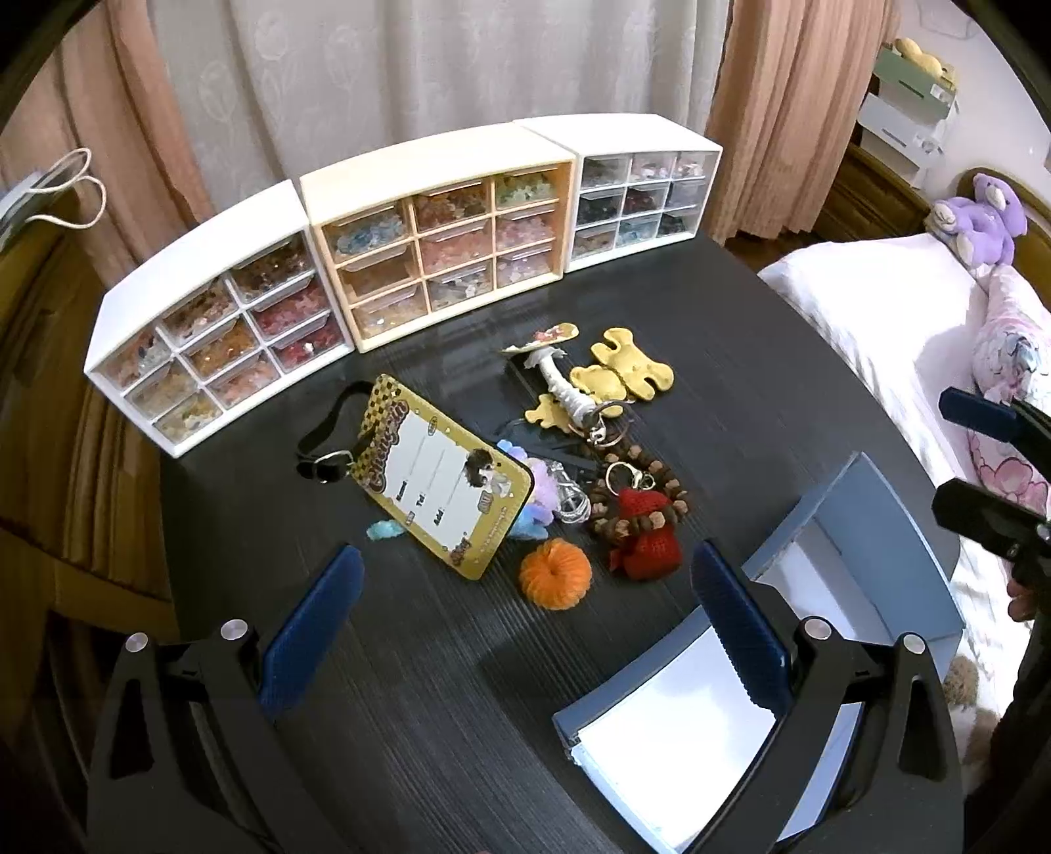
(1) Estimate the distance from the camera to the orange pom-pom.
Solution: about 18.7 centimeters
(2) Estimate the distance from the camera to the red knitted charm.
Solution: about 19.0 centimeters
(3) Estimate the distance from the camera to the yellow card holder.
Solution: about 19.2 centimeters
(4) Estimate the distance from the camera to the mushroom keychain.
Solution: about 26.2 centimeters
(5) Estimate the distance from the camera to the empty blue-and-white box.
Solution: about 19.3 centimeters
